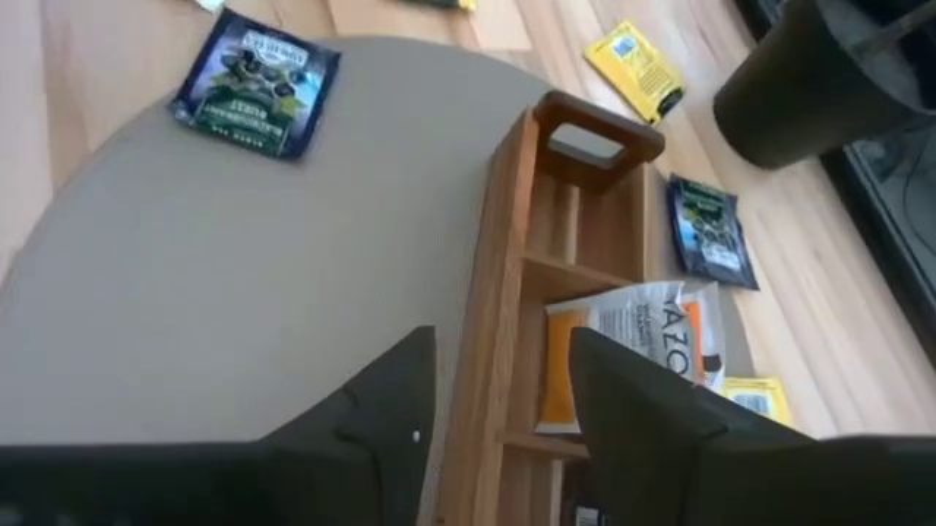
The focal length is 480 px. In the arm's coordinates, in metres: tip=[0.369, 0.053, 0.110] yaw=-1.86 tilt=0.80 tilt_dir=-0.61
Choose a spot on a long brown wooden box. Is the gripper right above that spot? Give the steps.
Long brown wooden box: pixel (571, 240)
Going straight down, the gripper lands at: (404, 403)
Offset right in the picture: about 0.089 m
Offset up in the picture: about 0.092 m
Picture right, in the arm's axes = (cos(yaw), sin(yaw)) = (cos(-1.86), sin(-1.86)) = (-0.285, -0.958)
Picture up, in the arm's axes = (-sin(yaw), cos(yaw)) = (0.958, -0.285)
Move = offset right * picture right + offset up * picture up = 0.089 * (-0.285, -0.958) + 0.092 * (0.958, -0.285) = (0.063, -0.111) m
Goal = tip + move = (0.369, 0.053) + (0.063, -0.111) = (0.432, -0.058) m
Length of the move = sqrt(0.063^2 + (-0.111)^2) = 0.128 m
Lined up (within 0.02 m)? 0.128 >= 0.02, so no
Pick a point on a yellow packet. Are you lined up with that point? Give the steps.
Yellow packet: pixel (622, 56)
Going straight down, the gripper lands at: (404, 403)
Offset right in the picture: about 0.151 m
Offset up in the picture: about 0.255 m
Picture right, in the arm's axes = (cos(yaw), sin(yaw)) = (cos(-1.86), sin(-1.86)) = (-0.285, -0.958)
Picture up, in the arm's axes = (-sin(yaw), cos(yaw)) = (0.958, -0.285)
Move = offset right * picture right + offset up * picture up = 0.151 * (-0.285, -0.958) + 0.255 * (0.958, -0.285) = (0.201, -0.217) m
Goal = tip + move = (0.369, 0.053) + (0.201, -0.217) = (0.570, -0.164) m
Length of the move = sqrt(0.201^2 + (-0.217)^2) = 0.296 m
Lined up (within 0.02 m)? 0.296 >= 0.02, so no
